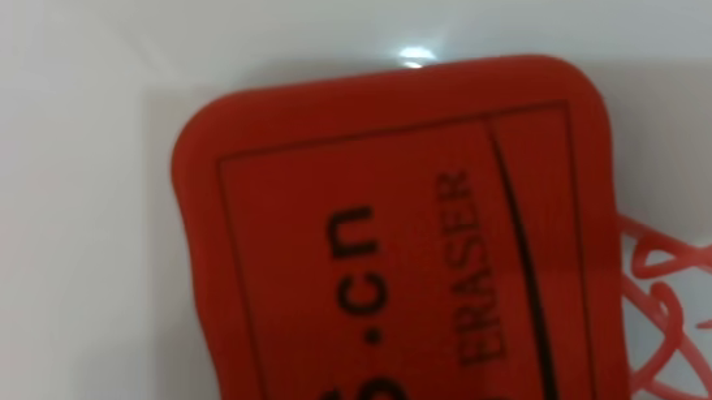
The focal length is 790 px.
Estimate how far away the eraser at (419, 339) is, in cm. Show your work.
Physical span ≈ 5.5 cm
Edge pixels: (212, 356), (621, 323)
Span in the image = √((621 - 212)² + (356 - 323)²) = 410 px
Distance from the camera = focal length × physical span / span in the image = 790 × 5.5 / 410 = 10.6 cm
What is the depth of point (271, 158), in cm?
10.2
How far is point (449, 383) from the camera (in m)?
0.107
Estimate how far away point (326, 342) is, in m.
0.105
